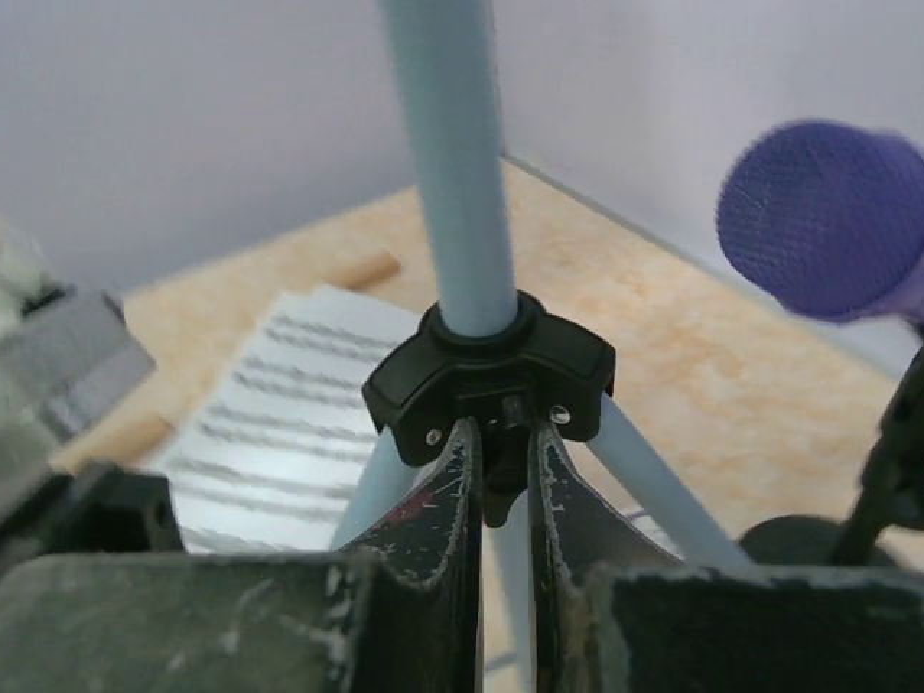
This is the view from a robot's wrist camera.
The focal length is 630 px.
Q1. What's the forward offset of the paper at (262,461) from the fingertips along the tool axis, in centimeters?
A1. 15.7

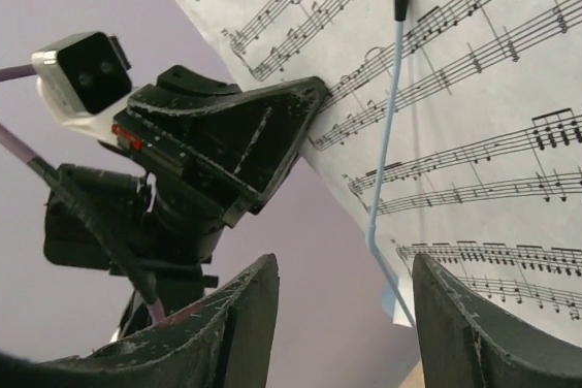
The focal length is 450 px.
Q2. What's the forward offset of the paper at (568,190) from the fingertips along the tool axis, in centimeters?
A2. 2.4

